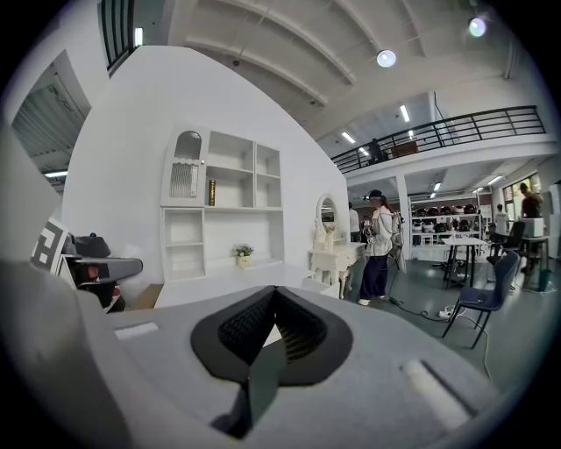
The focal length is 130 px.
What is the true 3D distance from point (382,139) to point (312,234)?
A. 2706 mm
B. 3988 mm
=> B
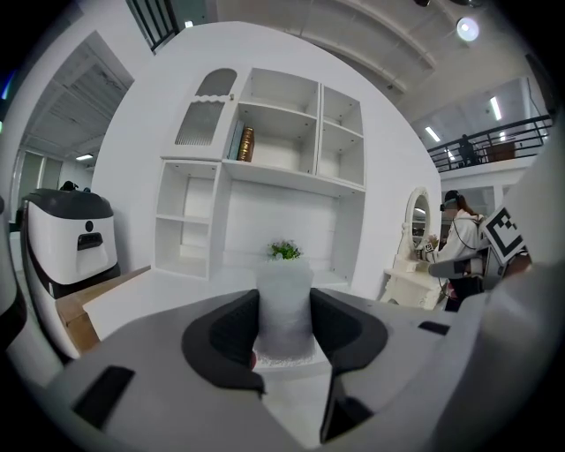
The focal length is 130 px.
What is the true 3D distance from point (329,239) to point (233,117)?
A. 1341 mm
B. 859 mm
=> B
